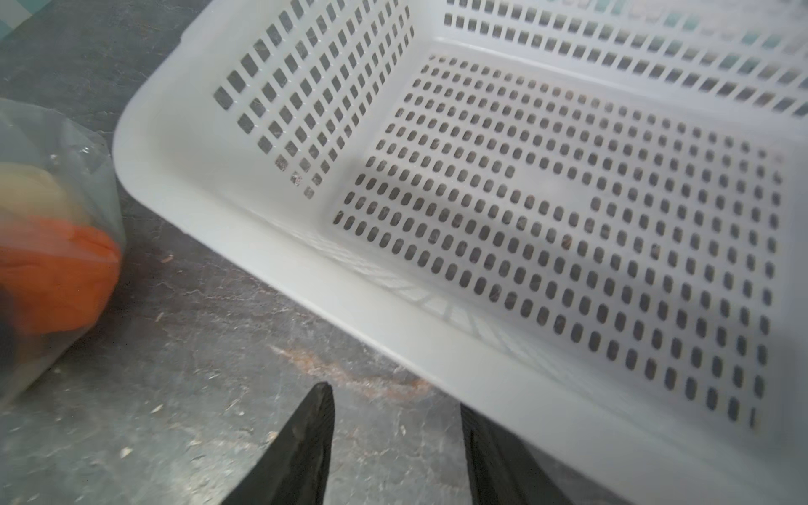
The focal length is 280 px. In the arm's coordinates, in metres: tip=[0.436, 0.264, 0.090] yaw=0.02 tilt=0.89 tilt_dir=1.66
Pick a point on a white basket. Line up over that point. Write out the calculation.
White basket: pixel (262, 245)
Spot straight below the gripper: (406, 392)
Offset right in the picture ≈ -0.037 m
Offset up in the picture ≈ 0.042 m
Picture right, in the arm's axes = (cos(yaw), sin(yaw)) = (cos(0.02), sin(0.02)) = (1.000, 0.020)
Picture up, in the arm's axes = (-sin(yaw), cos(yaw)) = (-0.020, 1.000)
Move = offset right × picture right + offset up × picture up = -0.037 × (1.000, 0.020) + 0.042 × (-0.020, 1.000) = (-0.038, 0.041) m
Target = tip + move = (0.436, 0.264) + (-0.038, 0.041) = (0.398, 0.305) m
Length of the move = √((-0.038)² + 0.041²) = 0.056 m
Lined up before the move (within 0.02 m)? 0.056 ≥ 0.02, so no
